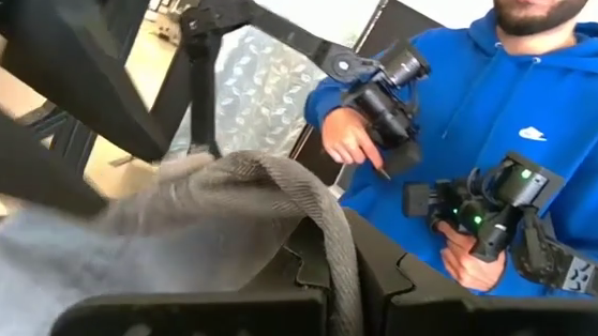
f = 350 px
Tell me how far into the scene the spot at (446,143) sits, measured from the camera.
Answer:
Approximately 68.2 centimetres.
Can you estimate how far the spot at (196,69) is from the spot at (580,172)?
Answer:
Approximately 72.0 centimetres.
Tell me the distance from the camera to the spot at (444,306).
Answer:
Approximately 4.1 centimetres.
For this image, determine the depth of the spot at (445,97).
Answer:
Approximately 69.6 centimetres.
